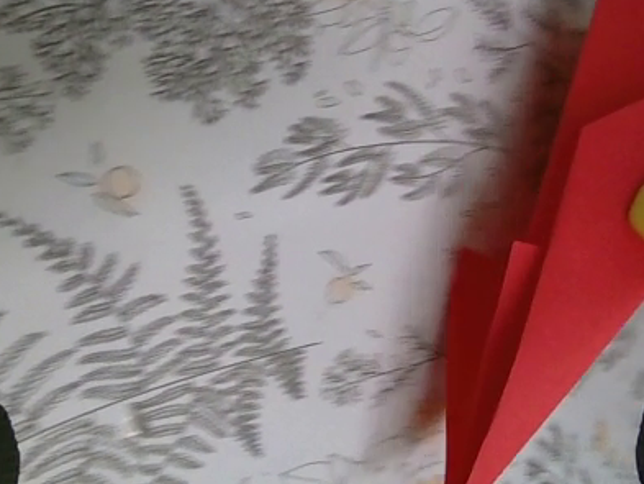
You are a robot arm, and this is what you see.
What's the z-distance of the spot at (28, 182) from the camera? 13.0 centimetres
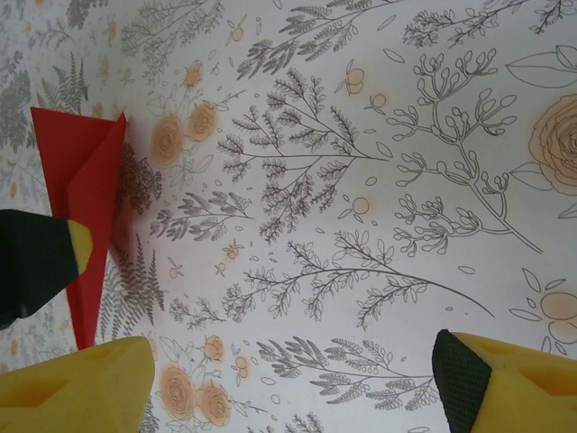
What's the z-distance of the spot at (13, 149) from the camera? 46.0 centimetres
